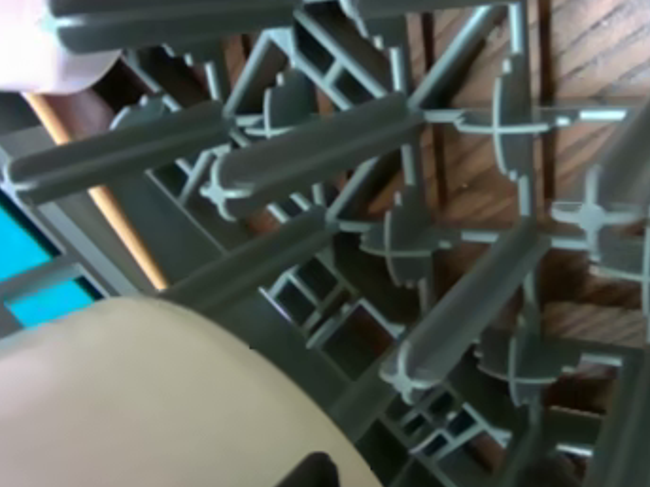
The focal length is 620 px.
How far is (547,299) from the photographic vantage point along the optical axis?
0.194m

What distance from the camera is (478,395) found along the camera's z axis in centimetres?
20.8

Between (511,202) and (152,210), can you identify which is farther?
(152,210)

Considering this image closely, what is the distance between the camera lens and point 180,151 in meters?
0.210

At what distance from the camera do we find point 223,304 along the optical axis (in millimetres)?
186

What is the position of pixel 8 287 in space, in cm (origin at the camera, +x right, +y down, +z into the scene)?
(-9.8, 1.4, 21.0)

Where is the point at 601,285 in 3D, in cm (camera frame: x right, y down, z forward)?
(8.6, 1.3, 18.0)

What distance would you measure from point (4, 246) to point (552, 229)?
32.8 cm

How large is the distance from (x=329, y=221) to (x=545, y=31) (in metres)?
0.093

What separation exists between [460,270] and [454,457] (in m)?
0.081

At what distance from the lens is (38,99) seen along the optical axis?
0.789 feet

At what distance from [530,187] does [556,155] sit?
0.52 inches

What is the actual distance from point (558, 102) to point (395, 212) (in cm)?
5.6

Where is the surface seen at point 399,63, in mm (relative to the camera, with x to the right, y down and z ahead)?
(22, -52, 179)

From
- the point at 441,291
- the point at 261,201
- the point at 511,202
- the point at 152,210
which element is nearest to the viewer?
the point at 261,201

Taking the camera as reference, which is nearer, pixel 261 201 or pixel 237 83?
pixel 261 201

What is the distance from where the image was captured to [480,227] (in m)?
0.195

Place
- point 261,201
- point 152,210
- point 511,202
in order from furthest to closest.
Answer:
point 152,210
point 511,202
point 261,201

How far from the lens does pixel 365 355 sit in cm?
24.3

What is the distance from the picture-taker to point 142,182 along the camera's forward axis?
0.243m

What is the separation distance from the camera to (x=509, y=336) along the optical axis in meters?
0.197

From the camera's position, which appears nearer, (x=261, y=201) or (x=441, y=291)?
(x=261, y=201)

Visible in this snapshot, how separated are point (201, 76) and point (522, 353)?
6.11 inches
